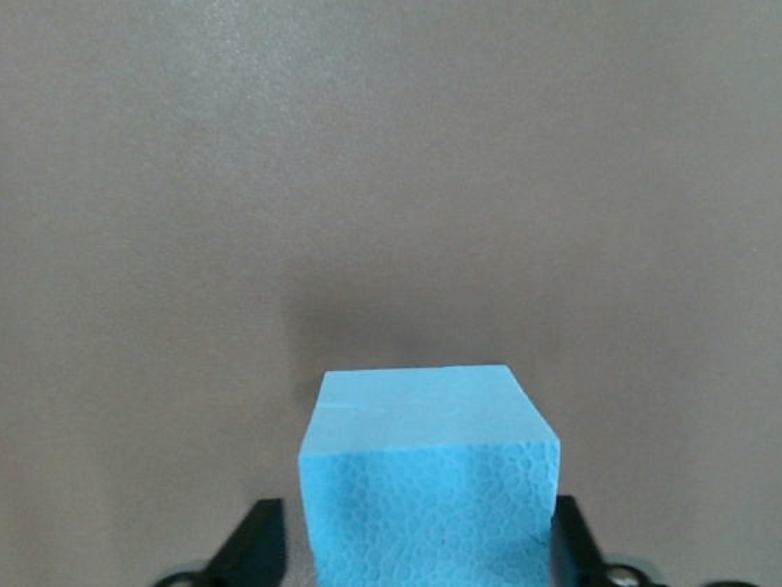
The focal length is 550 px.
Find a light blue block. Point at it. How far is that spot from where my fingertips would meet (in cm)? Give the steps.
Where the fingertips would meet: at (416, 514), depth ~ 16.4 cm
Light blue block: at (428, 464), depth ~ 12.4 cm
Ahead = object depth - fingertip depth = 12.4 - 16.4 = -4.0 cm
Right of the fingertips ~ 0.5 cm
Down from the fingertips ~ -2.6 cm
Distance = sqrt(ahead**2 + right**2 + down**2) = sqrt((-4.0)**2 + 0.5**2 + (-2.6)**2) = 4.8 cm
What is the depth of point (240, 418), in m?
0.177
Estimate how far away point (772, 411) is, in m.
0.196
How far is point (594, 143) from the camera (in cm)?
17.0
